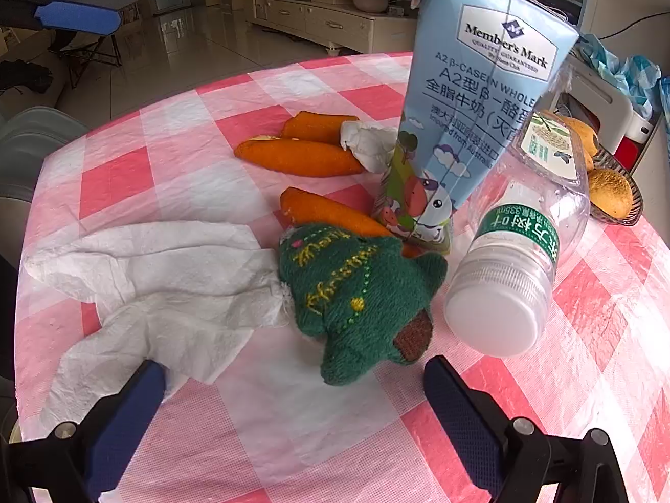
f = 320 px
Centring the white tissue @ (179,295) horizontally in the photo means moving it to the right.
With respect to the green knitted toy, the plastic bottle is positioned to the right in the frame.
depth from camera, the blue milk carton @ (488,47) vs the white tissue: closer
